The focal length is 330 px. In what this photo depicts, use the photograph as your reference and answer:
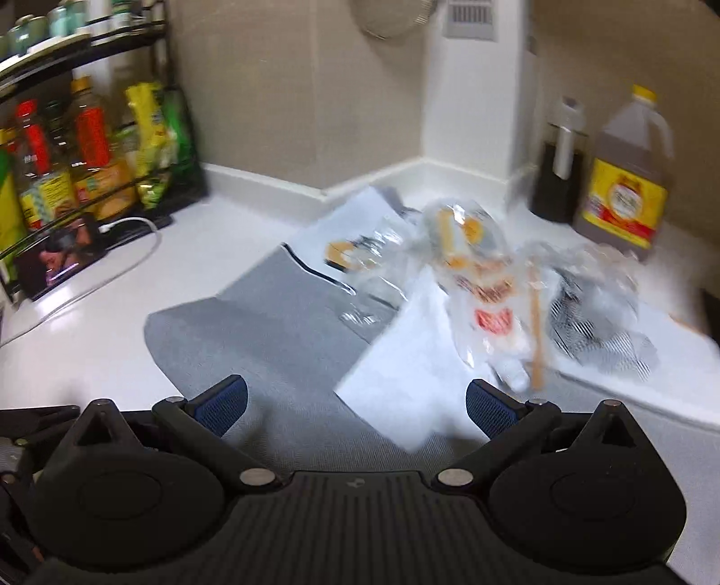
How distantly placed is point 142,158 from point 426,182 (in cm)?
48.1

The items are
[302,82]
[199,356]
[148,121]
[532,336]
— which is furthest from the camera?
[148,121]

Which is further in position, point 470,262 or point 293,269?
point 293,269

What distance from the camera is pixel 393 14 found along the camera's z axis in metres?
0.301

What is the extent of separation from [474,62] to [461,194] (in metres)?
0.214

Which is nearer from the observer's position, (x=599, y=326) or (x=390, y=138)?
(x=599, y=326)

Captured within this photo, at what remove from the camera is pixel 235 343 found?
24.2 cm

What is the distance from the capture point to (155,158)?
448 millimetres

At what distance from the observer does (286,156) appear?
0.399 metres

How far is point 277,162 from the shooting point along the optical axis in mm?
416

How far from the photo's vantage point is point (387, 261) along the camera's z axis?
1.071ft

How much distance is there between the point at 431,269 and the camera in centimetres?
28.7

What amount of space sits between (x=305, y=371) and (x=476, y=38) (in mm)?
482

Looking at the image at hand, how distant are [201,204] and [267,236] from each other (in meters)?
0.220

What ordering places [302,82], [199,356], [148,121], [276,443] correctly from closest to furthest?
[276,443] < [199,356] < [302,82] < [148,121]

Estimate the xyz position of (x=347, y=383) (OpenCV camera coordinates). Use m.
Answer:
(-0.008, 0.055, 0.224)

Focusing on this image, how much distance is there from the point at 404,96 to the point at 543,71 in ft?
0.881

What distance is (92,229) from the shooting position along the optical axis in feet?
1.302

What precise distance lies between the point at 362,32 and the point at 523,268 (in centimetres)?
33.5

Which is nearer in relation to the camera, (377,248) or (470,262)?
(470,262)

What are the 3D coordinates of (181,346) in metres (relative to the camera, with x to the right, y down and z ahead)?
(-0.136, 0.034, 0.232)

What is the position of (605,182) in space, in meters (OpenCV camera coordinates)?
(0.353, -0.171, 0.363)

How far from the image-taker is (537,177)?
464mm
